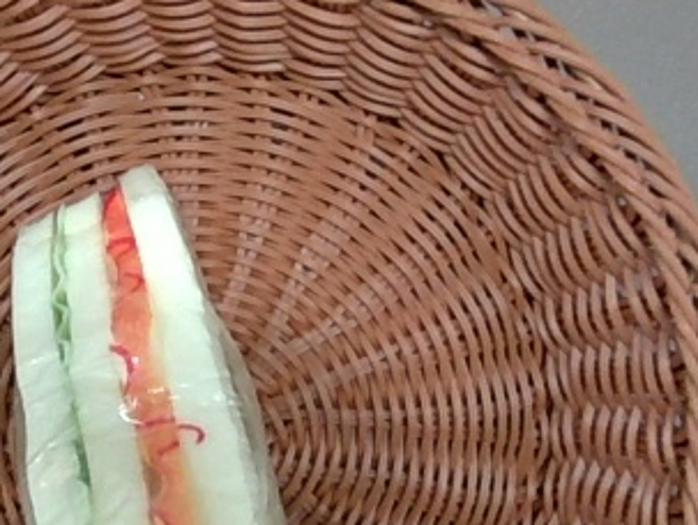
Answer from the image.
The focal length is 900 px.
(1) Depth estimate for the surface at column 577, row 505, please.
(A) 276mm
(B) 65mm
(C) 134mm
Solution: A
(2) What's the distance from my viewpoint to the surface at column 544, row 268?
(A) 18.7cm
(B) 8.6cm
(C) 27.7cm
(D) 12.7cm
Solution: C
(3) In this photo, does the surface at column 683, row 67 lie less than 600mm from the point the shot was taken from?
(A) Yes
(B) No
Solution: A
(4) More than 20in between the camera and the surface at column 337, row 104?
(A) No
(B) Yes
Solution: A
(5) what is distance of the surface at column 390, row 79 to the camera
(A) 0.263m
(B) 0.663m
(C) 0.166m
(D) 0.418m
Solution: A
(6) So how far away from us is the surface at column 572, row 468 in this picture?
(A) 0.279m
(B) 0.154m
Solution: A
